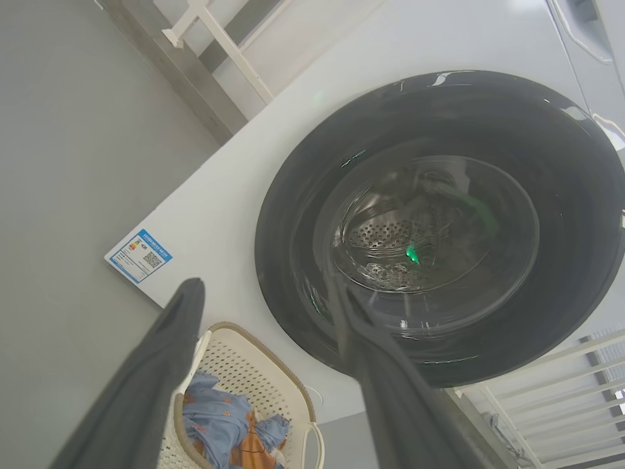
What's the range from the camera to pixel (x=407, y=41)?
Approx. 0.361 meters
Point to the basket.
(x=249, y=365)
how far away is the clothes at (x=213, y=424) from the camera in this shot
Approx. 0.464 meters
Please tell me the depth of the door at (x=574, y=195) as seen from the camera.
Approx. 0.403 meters
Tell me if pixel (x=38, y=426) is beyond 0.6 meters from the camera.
No
